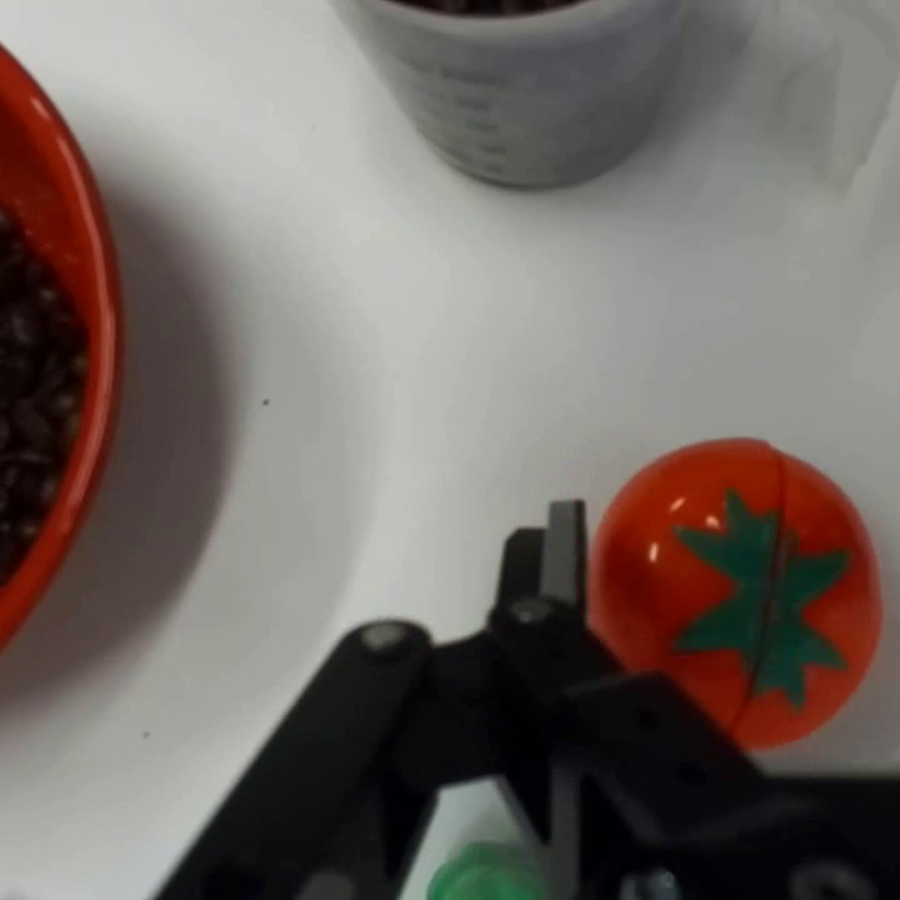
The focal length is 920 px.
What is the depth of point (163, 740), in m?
0.215
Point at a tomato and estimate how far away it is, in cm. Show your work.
Pixel: (738, 588)
Endpoints: (617, 494), (868, 671)
Size in pixels = sqrt((868 - 617)**2 + (671 - 494)**2) = 307 px
Actual size ~ 5.8 cm
Depth = focal length * actual size / size in pixels = 920 * 5.8 / 307 = 17.4 cm
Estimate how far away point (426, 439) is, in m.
0.218
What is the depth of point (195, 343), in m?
0.223
